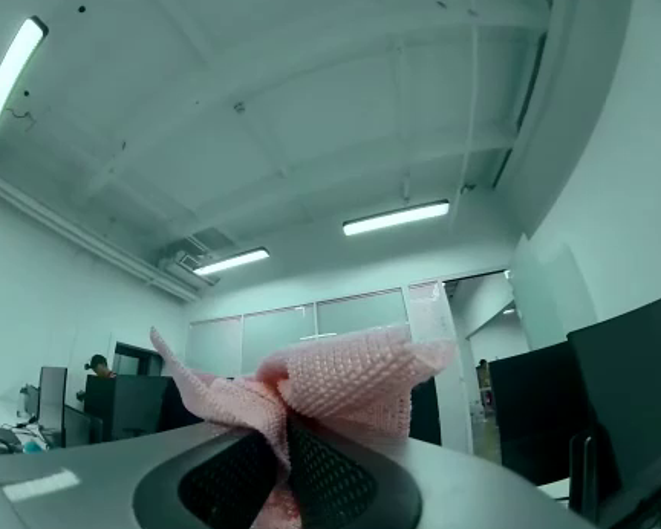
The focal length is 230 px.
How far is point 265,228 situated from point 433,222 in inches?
100.37

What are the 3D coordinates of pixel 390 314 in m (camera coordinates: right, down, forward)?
(0.766, 0.606, 2.853)

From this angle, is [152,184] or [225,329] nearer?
[152,184]

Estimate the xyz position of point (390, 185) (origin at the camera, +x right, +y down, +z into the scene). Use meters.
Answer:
(0.843, -1.091, 3.207)

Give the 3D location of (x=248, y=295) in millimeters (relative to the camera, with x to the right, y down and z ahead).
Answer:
(-1293, 483, 3478)

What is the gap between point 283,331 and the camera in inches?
120.18

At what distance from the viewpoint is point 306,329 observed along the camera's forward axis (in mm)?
2992

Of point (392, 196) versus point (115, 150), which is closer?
point (115, 150)

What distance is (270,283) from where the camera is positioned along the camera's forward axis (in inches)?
137.37

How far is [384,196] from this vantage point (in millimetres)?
3368

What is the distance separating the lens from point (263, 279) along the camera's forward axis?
11.654ft

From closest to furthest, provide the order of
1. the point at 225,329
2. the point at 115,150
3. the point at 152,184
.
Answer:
the point at 115,150 < the point at 152,184 < the point at 225,329

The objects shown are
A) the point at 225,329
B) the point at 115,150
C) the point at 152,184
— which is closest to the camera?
the point at 115,150

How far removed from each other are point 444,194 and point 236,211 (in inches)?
117.91

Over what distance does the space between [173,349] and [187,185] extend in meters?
2.731

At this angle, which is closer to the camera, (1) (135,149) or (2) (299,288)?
(1) (135,149)

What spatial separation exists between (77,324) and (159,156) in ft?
7.765

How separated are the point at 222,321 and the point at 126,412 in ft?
8.848

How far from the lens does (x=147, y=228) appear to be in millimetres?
2931

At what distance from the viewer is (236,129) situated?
2120mm

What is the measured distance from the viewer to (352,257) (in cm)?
335.6

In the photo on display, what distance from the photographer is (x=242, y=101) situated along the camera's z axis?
6.190 feet

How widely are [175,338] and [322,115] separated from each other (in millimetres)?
4008
